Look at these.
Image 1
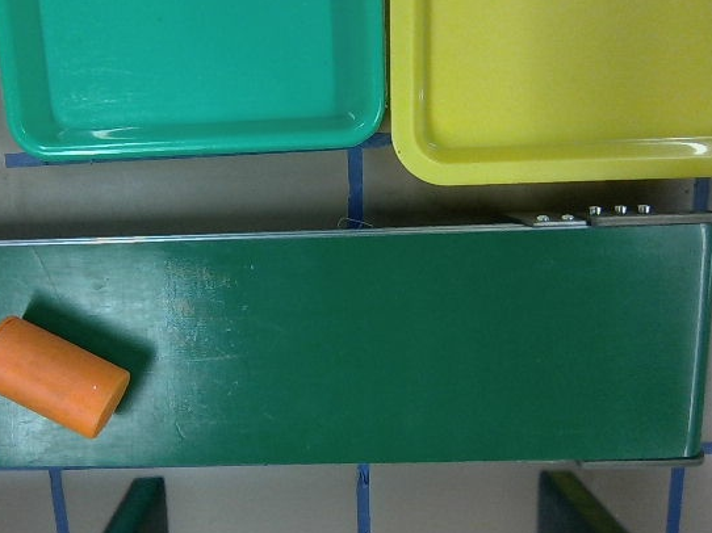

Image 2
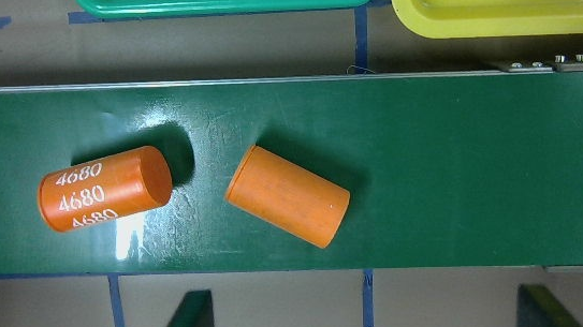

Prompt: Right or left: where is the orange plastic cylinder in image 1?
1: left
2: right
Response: 1

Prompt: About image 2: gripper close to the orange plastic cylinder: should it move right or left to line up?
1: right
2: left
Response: 2

